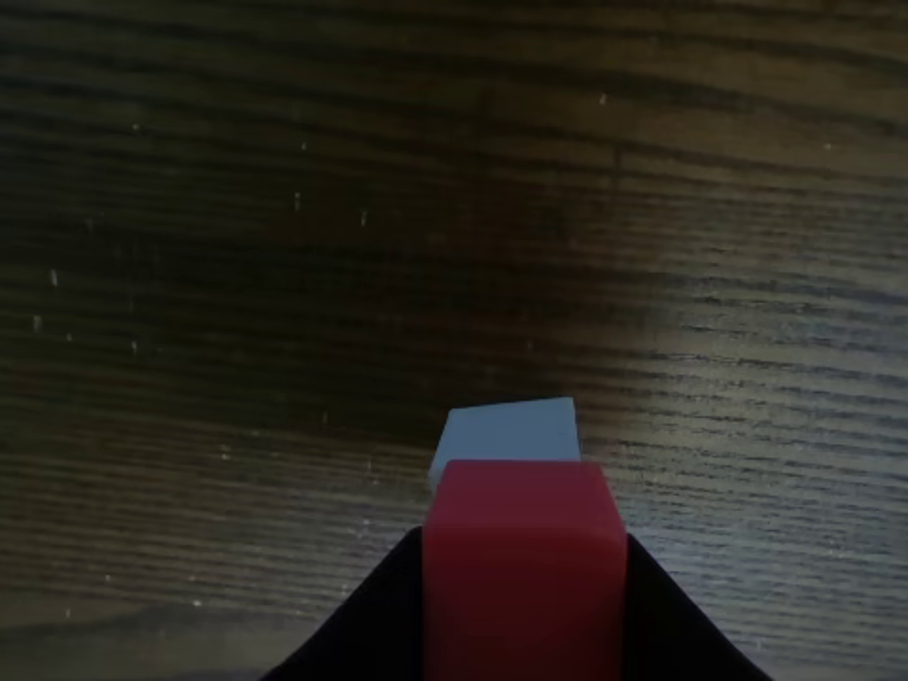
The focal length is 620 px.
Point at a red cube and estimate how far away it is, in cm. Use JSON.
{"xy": [526, 557], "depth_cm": 7.9}
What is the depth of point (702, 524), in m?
0.135
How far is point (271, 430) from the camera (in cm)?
13.3
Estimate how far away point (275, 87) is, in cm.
11.3
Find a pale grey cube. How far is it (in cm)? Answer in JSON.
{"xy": [511, 434], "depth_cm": 12.0}
